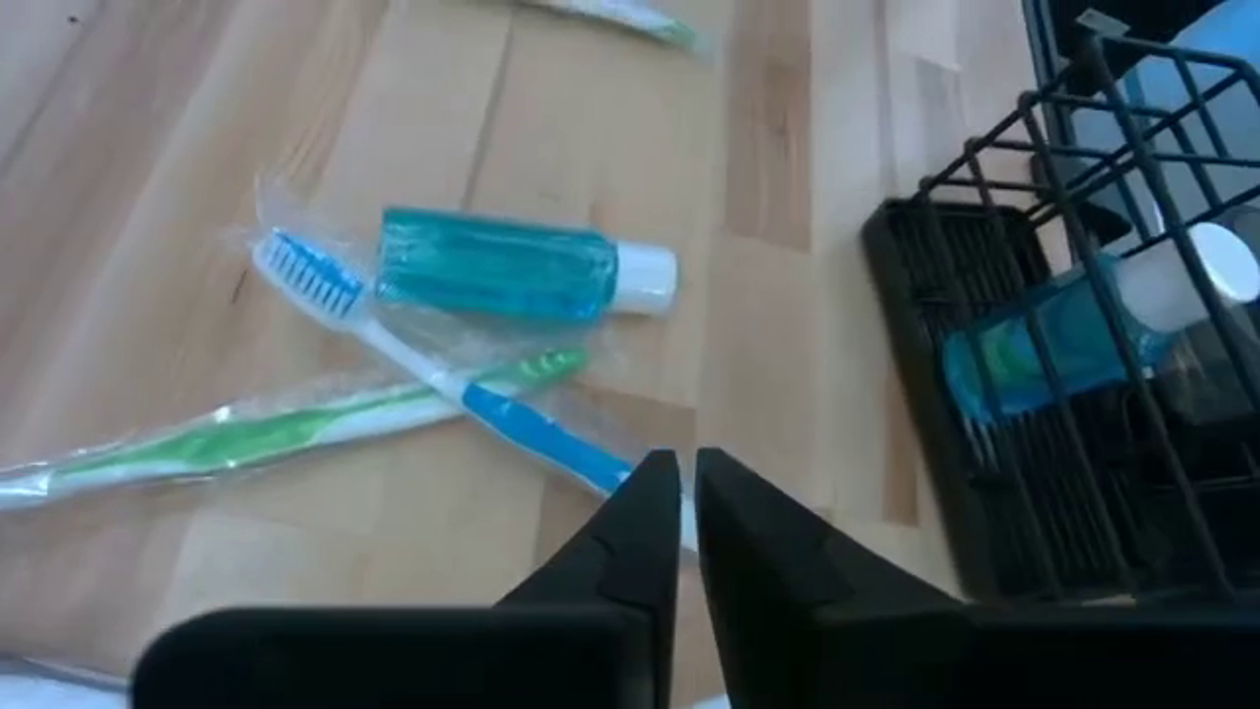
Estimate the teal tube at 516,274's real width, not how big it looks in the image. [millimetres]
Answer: Best guess: 30 millimetres.
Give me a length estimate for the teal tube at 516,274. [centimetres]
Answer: I'd guess 8.9 centimetres.
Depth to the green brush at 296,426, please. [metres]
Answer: The camera is 0.166 metres from the green brush at 296,426.
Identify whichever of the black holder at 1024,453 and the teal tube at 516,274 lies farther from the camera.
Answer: The more distant is the black holder.
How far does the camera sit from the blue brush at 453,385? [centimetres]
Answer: The depth is 17.9 centimetres.
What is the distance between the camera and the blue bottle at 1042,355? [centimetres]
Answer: Looks like 19.2 centimetres.
